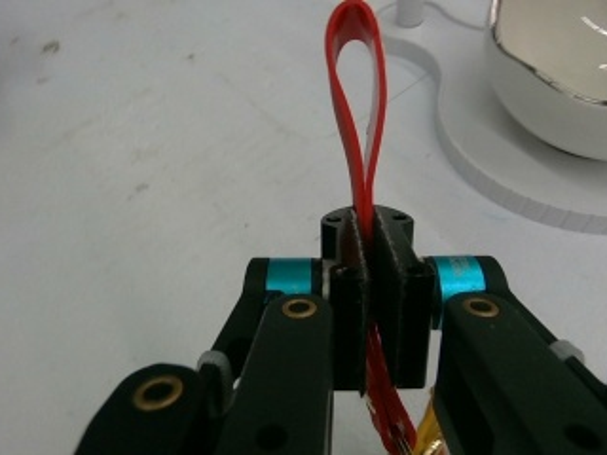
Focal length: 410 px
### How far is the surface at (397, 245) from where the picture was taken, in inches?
Approx. 3.5 in

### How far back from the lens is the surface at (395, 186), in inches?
Approx. 9.5 in

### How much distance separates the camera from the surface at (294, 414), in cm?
Approx. 4.9 cm

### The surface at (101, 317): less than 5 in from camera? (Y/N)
N

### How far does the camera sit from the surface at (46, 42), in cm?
Approx. 41.0 cm

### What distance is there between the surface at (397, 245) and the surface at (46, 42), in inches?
Approx. 18.1 in

